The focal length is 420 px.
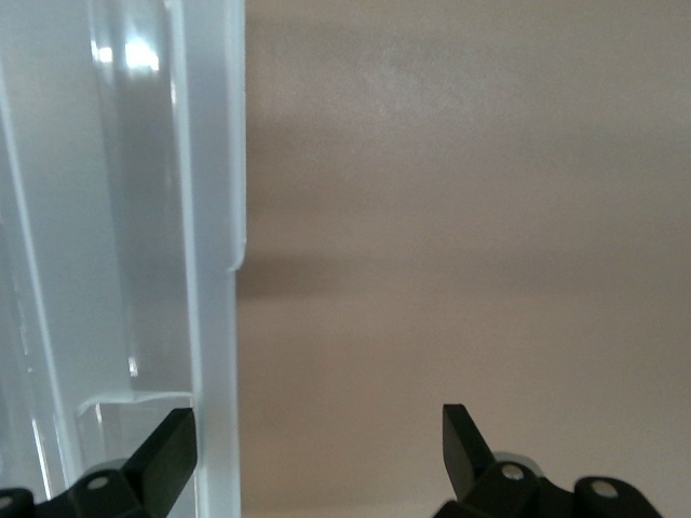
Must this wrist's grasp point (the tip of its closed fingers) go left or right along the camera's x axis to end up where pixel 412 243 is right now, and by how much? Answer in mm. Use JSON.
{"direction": "right", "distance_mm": 61}

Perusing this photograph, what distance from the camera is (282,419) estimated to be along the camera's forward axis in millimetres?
362

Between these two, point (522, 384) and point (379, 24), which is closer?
point (379, 24)

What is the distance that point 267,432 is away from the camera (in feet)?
1.196

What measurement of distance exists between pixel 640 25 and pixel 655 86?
45 millimetres

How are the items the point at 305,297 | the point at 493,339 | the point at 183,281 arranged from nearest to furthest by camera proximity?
the point at 183,281 < the point at 305,297 < the point at 493,339

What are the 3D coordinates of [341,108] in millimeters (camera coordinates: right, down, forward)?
(-4, -104, 284)

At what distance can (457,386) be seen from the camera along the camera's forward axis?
373 millimetres

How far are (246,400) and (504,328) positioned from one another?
228 mm

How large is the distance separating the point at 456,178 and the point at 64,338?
0.930ft

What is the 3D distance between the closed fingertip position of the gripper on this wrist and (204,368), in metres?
0.053

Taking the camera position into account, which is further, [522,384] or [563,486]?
[563,486]

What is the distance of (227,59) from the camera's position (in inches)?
4.12

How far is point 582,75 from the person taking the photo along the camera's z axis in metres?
0.295

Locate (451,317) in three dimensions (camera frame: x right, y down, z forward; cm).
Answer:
(8.6, 4.8, 34.8)

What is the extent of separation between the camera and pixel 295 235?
31.0cm

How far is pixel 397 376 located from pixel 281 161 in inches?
8.03

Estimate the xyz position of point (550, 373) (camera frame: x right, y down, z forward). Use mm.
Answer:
(185, 104, 380)

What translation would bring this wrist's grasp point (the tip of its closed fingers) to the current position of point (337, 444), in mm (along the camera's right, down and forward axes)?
(1, 107, 214)

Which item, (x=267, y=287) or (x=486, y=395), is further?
(x=486, y=395)

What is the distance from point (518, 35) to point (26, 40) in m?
0.289

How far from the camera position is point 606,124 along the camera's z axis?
309 mm

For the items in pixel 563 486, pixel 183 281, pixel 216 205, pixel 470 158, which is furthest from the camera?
pixel 563 486

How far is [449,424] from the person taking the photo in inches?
5.33

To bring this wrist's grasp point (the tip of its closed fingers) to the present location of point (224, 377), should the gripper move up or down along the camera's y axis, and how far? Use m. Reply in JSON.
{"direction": "up", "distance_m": 0.022}

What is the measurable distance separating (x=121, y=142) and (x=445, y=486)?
1.343 ft

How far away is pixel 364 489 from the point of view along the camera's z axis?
1.312 ft
